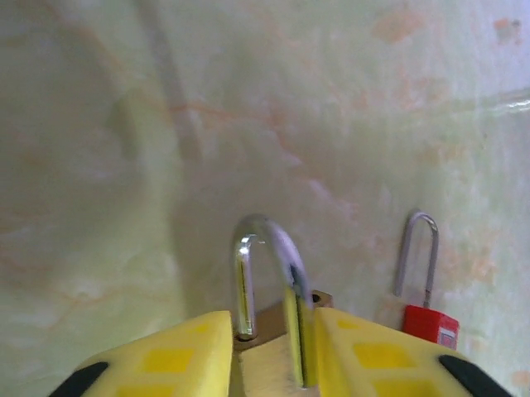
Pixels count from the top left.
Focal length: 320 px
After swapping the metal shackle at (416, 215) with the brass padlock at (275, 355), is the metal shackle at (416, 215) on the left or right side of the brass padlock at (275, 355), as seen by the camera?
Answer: left
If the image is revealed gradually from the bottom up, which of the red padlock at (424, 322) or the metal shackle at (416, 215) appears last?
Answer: the metal shackle
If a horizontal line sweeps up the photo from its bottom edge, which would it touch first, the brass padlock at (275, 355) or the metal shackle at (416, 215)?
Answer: the brass padlock
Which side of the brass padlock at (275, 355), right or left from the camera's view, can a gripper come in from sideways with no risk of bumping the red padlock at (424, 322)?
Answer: left
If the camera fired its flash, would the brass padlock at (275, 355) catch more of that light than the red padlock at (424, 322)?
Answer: yes
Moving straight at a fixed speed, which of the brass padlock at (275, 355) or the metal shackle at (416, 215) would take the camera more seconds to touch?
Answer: the metal shackle
